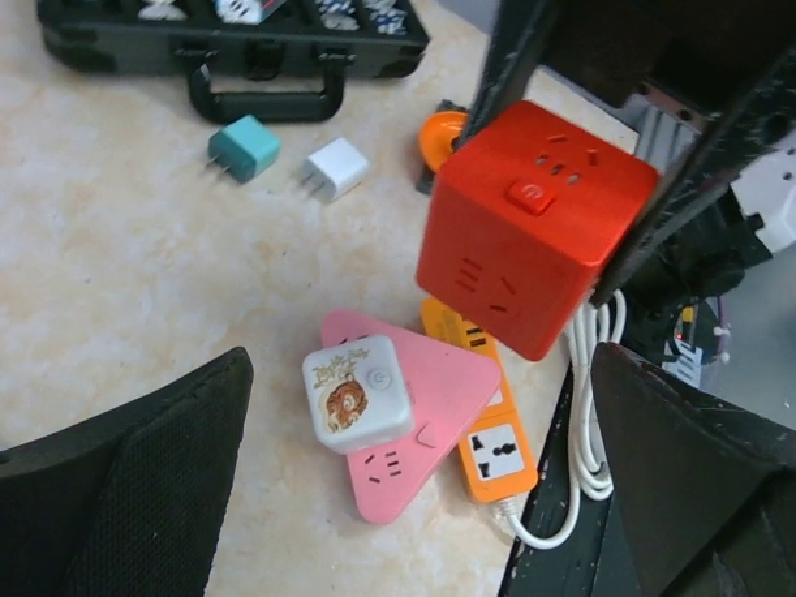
Which side of the white charger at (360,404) would I tap, right or left as seen in the image, to move it farther from the red cube socket? right
Someone sharing the camera's viewpoint is told to glance toward the red cube socket. With 12 o'clock straight ahead, should they glance nearer 3 o'clock or 9 o'clock? 3 o'clock
In a depth visualization where nearer surfaces are drawn brighter, which would appear brighter, the white charger or the red cube socket? the red cube socket
If someone denied that the white charger is farther from the camera than the red cube socket, would they be right or wrong? wrong
